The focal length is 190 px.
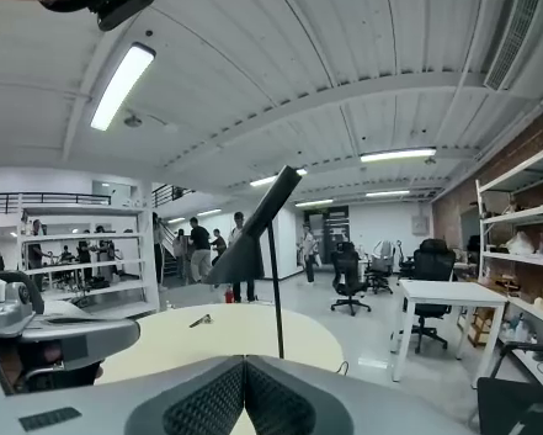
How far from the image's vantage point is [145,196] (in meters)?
3.150

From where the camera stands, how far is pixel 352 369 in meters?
1.390

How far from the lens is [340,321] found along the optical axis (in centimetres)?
251.3

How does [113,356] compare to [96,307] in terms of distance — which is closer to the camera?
[113,356]

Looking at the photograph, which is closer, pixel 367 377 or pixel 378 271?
pixel 367 377

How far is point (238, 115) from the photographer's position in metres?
2.571

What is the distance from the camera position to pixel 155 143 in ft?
9.260

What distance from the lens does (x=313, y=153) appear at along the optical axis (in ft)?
12.678

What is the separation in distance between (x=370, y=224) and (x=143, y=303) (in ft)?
20.681

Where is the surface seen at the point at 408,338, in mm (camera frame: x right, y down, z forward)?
(1121, 863, 1124)

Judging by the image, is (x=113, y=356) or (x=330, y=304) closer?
(x=113, y=356)

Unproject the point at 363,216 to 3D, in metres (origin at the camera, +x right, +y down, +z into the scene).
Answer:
(2.858, -0.120, 5.690)

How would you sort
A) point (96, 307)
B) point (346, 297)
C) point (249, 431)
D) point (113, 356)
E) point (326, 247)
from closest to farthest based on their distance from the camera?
point (249, 431) < point (113, 356) < point (96, 307) < point (346, 297) < point (326, 247)

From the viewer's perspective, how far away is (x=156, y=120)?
211.7 cm

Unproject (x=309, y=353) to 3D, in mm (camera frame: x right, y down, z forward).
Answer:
(155, 476, 560)

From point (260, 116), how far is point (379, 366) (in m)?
3.311

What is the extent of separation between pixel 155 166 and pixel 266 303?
3641 mm

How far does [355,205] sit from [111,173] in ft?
20.725

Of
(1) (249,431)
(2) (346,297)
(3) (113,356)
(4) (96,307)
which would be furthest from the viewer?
(2) (346,297)

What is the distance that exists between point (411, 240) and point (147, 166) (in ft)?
23.211

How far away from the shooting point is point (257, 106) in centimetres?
243.9

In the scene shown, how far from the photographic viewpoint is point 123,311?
7.585 feet

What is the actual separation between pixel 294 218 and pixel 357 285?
353.5 cm
